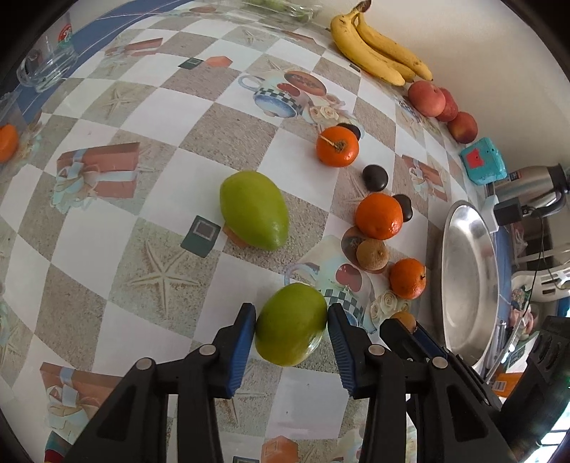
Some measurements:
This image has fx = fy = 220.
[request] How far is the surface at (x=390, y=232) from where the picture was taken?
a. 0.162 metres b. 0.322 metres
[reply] a
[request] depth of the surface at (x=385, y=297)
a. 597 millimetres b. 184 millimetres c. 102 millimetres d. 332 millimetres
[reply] b
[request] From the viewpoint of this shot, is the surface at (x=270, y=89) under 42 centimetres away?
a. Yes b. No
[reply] a
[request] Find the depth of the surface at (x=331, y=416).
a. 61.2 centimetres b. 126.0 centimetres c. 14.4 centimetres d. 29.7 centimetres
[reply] c
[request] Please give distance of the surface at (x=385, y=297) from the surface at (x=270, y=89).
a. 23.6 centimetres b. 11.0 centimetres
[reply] a
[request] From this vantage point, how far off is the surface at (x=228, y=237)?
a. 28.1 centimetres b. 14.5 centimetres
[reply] b
